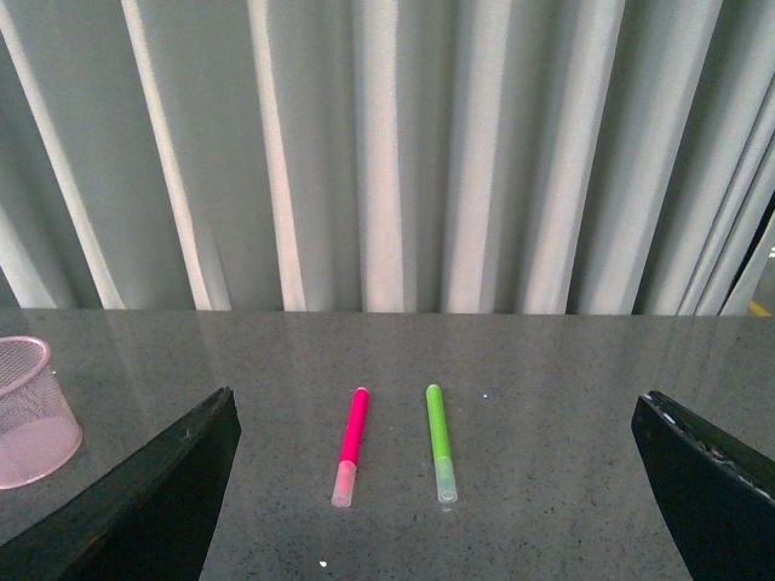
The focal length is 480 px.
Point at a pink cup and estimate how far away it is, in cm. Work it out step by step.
Position in the image: (35, 413)
Edges: (41, 340), (41, 477)
Span in pixels = 477 - 340 = 137 px
Physical span ≈ 11.8 cm
Distance = focal length * physical span / span in pixels = 480 * 11.8 / 137 = 41.3 cm
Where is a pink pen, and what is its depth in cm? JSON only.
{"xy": [352, 444], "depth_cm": 43.2}
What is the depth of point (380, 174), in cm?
56.7
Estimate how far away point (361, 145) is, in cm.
56.2
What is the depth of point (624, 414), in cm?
48.3
